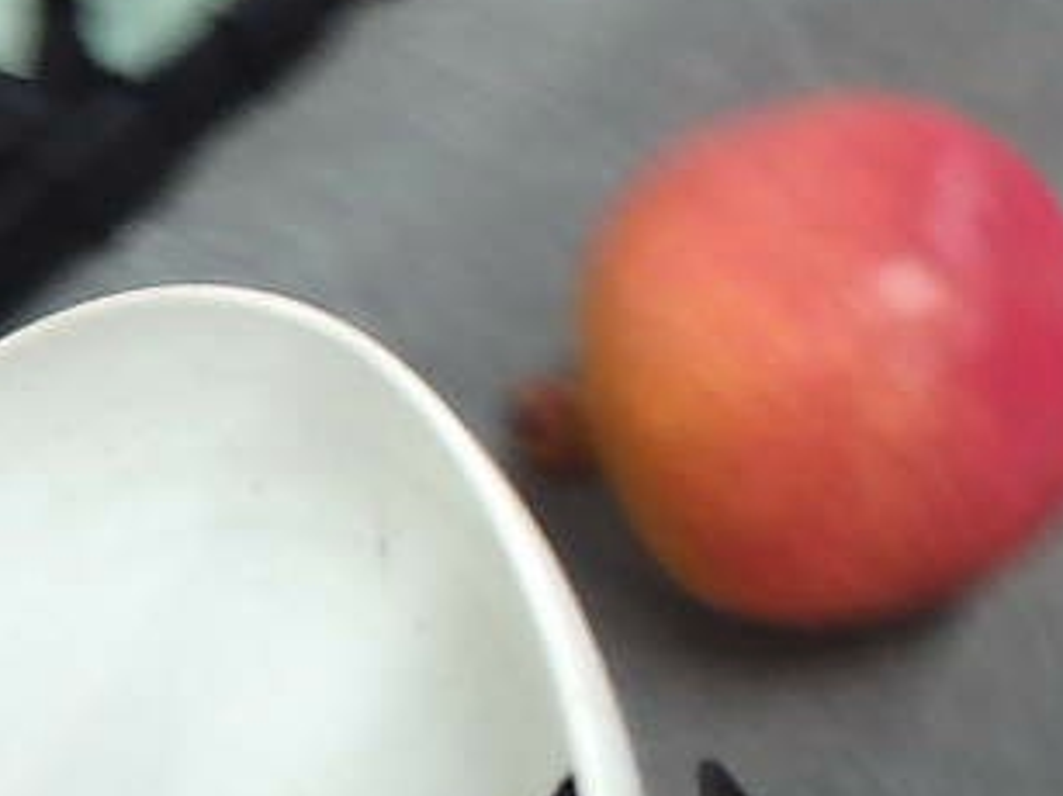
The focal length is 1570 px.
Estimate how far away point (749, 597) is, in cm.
22.5
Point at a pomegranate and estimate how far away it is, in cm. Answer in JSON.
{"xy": [846, 385], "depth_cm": 20.0}
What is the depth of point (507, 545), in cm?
11.7
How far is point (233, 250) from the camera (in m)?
0.32
